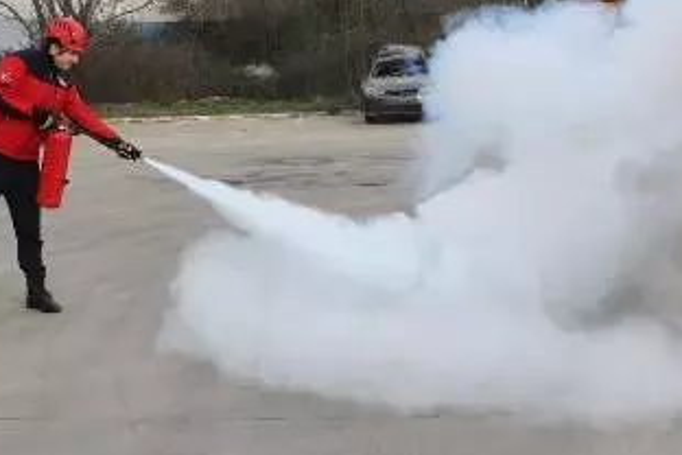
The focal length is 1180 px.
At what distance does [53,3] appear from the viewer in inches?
1518

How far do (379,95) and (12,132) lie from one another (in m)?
20.5

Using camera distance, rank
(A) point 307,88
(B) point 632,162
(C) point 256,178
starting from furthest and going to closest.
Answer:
(A) point 307,88
(C) point 256,178
(B) point 632,162

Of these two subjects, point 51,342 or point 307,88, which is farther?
point 307,88

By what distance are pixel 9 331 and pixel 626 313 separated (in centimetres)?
349

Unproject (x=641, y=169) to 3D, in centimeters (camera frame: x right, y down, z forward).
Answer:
(153, -30, 618)

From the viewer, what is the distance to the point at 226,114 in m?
32.8

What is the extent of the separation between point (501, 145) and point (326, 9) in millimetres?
31832

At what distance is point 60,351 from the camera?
6.42 m

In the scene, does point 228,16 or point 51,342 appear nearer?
point 51,342

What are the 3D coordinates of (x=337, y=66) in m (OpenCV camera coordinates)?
(-0.10, -4.90, 35.85)

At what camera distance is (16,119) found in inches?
276

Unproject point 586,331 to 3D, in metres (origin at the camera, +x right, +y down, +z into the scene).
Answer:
(1.25, 0.53, 6.16)

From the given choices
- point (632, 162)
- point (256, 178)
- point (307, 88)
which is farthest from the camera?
point (307, 88)

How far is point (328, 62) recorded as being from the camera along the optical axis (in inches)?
1416

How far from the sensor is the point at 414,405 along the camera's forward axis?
5353mm

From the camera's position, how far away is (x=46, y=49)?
7016 mm

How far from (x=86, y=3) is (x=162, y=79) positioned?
4873mm

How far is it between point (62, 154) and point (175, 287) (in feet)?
4.54

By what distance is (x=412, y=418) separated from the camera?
520 cm

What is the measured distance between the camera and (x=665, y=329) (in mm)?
6205

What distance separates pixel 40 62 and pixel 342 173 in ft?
30.2
